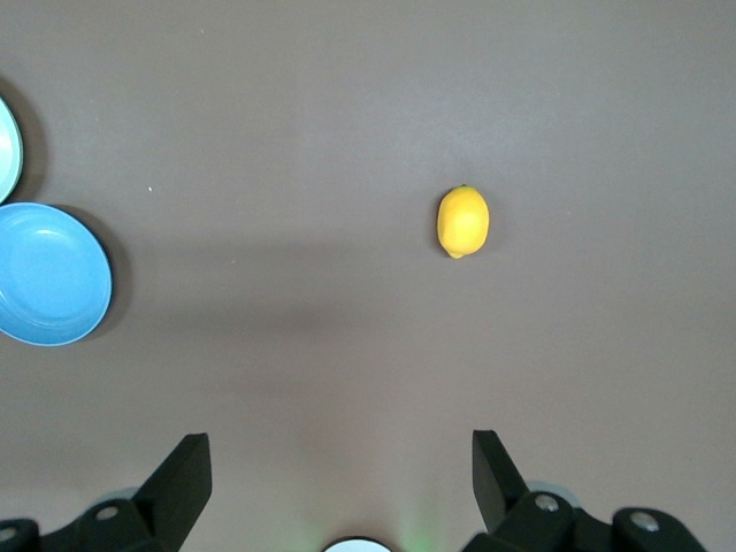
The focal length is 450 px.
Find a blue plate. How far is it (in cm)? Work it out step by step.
Pixel: (46, 274)
Edges: (56, 207), (56, 344)
Size in pixels = 344 - 207 = 137 px
Actual size ≈ 19.0 cm
Distance = focal length × actual size / size in pixels = 450 × 19.0 / 137 = 62.4 cm
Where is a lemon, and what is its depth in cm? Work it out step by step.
Pixel: (461, 221)
Edges: (463, 185), (463, 257)
Size in pixels = 257 - 185 = 72 px
Actual size ≈ 8.6 cm
Distance = focal length × actual size / size in pixels = 450 × 8.6 / 72 = 53.8 cm
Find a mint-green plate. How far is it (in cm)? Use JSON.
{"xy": [7, 150], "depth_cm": 55.7}
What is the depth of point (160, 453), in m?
0.676
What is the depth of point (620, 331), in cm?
61.9
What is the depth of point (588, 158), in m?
0.568
